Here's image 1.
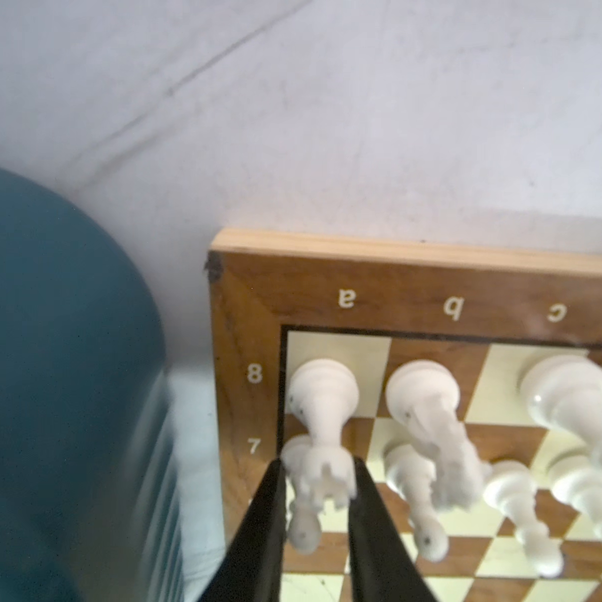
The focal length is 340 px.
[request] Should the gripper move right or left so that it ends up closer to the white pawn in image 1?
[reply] right
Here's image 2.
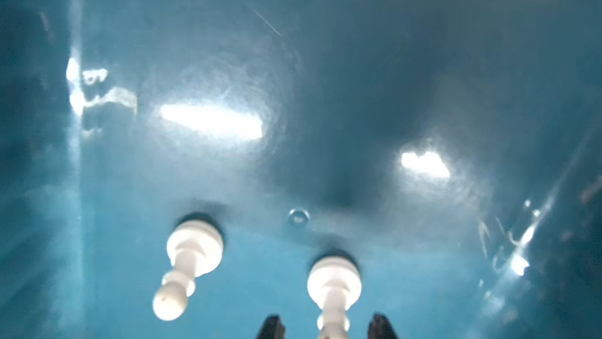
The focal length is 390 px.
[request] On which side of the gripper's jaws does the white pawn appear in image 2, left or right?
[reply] left
